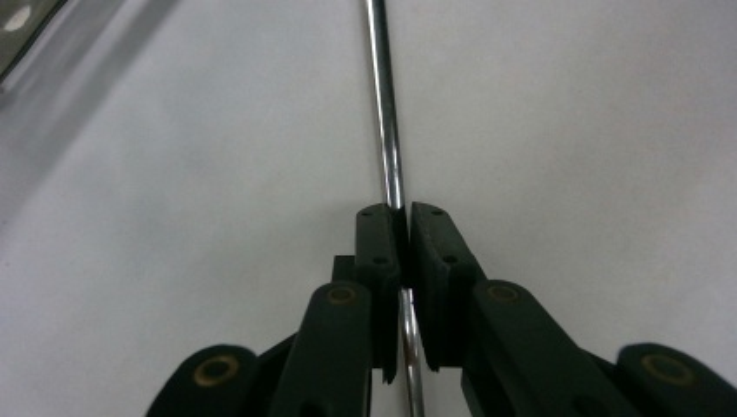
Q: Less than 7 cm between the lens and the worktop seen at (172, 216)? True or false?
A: false
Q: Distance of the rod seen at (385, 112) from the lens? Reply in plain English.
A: Approximately 11.1 cm.
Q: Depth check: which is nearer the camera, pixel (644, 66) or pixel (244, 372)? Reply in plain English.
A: Pixel (244, 372), it seems.
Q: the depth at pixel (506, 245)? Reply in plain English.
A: 11.2 cm, roughly.
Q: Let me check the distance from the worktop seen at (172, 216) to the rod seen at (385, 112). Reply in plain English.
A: Close to 6.9 cm.
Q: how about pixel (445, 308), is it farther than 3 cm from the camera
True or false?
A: true
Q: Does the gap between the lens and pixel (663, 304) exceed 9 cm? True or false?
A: true
